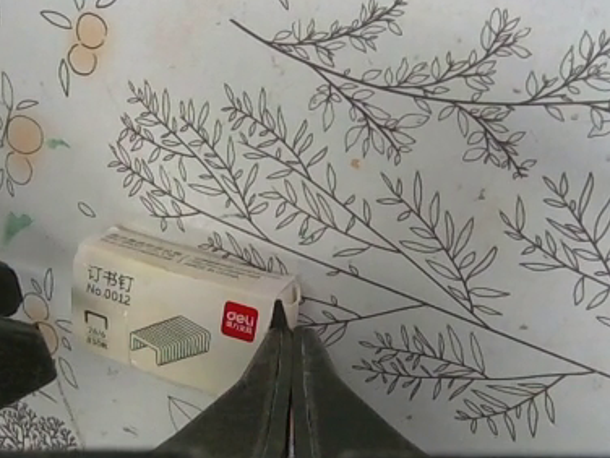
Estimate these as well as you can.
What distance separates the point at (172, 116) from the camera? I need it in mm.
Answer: about 165 millimeters
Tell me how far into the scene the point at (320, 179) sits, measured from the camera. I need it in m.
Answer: about 0.155 meters
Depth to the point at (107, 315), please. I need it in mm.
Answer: about 158 millimeters
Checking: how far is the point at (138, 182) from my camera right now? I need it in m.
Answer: about 0.171 meters
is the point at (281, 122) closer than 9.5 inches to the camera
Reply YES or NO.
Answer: YES
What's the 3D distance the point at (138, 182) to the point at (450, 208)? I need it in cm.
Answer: about 8.2 centimeters
